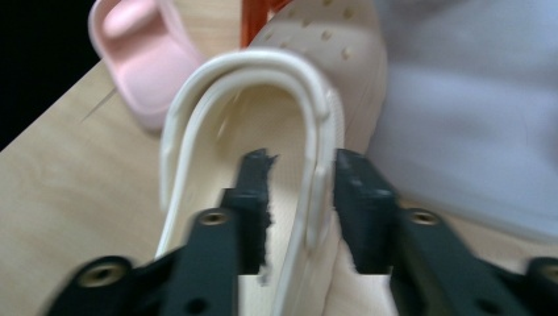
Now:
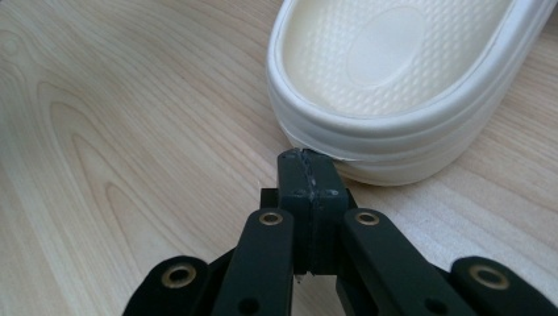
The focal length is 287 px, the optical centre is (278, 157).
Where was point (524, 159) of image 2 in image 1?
out of view
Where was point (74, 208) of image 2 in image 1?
out of view
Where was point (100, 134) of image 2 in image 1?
out of view
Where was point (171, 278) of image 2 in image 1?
on the gripper
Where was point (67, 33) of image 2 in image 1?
out of view
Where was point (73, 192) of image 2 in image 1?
out of view
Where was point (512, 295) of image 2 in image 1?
on the gripper
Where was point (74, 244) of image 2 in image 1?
out of view
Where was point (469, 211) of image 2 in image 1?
out of view
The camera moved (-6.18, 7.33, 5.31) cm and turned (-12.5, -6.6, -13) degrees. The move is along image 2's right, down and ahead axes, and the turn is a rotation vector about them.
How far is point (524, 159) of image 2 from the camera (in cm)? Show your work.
In image 1: out of view, so can't triangulate
Depth by eye: about 11.5 cm
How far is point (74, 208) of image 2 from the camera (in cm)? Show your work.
In image 1: out of view, so can't triangulate
Depth by eye: about 15.5 cm
